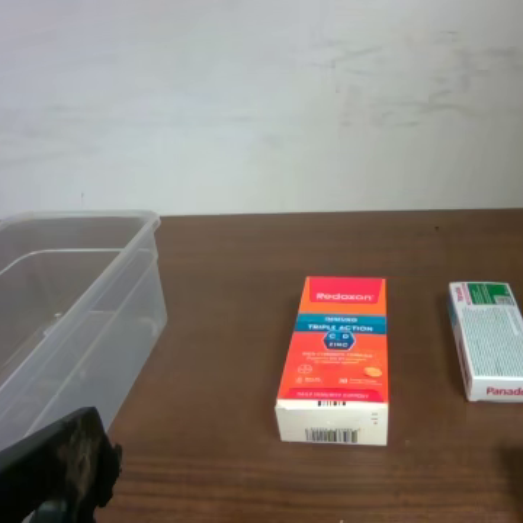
Please work out how wide the orange box at <330, 408> is. Round it.

I'd estimate 7 cm.

Which of the orange box at <330, 408> and the container at <13, 333> is at the front, depth-wise?

The orange box is closest.

